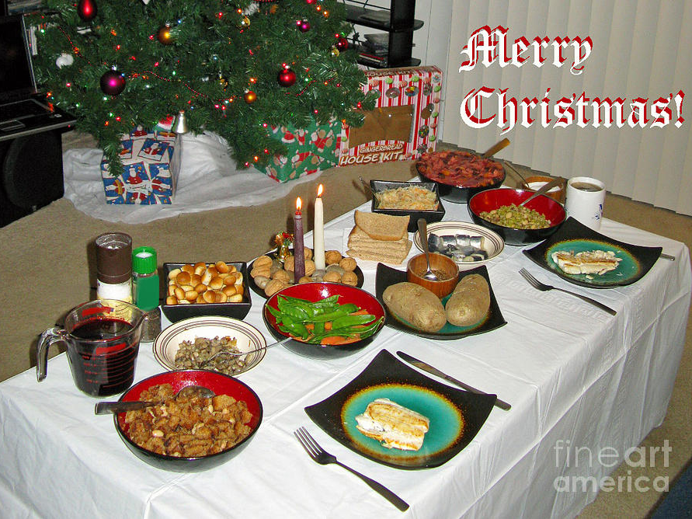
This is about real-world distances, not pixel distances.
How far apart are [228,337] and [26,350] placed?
4.30 ft

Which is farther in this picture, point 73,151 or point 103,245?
point 73,151

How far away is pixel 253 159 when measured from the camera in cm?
290

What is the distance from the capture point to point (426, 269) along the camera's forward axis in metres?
1.58

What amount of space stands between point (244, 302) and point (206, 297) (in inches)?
3.0

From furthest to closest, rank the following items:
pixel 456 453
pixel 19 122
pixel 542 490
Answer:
pixel 19 122, pixel 542 490, pixel 456 453

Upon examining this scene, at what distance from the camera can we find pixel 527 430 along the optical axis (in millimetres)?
1279

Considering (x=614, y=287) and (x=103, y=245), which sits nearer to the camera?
(x=103, y=245)

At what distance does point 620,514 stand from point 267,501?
121cm

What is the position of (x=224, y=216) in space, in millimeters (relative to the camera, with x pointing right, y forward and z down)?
(-571, 3290, -203)

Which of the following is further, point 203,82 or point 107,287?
point 203,82

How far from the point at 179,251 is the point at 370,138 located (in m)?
1.32

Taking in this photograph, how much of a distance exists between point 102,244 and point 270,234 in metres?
1.91

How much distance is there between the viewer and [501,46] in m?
3.82

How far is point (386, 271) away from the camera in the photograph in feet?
5.22

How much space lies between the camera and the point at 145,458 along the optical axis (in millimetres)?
1001

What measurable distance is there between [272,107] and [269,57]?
19 cm

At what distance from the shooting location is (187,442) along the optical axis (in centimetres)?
103

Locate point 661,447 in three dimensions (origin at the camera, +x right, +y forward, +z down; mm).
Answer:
(927, 2051, 551)

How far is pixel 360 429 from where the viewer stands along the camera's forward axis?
113cm

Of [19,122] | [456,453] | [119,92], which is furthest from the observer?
[19,122]

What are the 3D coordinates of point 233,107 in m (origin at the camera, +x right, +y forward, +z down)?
(-0.44, 2.74, -0.60)

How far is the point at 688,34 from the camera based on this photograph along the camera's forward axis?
125 inches
